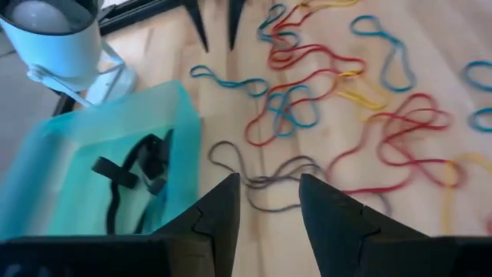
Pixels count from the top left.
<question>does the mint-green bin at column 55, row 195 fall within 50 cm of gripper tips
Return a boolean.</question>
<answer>true</answer>
